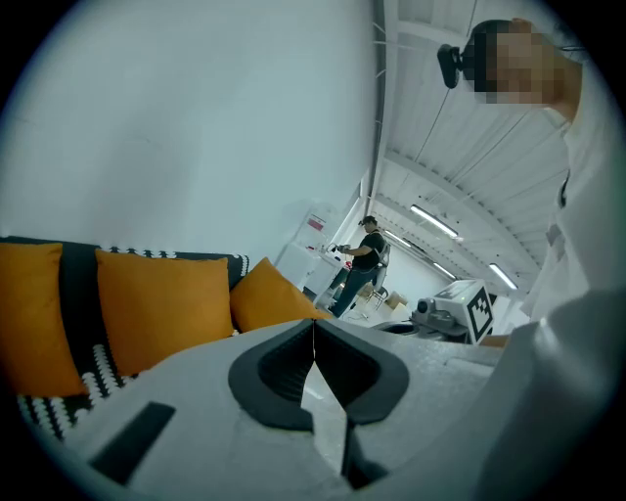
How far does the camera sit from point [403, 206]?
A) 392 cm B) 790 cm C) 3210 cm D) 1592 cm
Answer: A
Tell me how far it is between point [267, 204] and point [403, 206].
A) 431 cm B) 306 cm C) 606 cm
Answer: A
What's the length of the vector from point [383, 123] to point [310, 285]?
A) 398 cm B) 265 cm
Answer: B
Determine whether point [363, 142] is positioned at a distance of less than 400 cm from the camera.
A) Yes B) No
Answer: A
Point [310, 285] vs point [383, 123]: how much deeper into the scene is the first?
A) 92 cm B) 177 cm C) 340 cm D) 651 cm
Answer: A
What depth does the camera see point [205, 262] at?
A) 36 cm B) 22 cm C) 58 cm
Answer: C
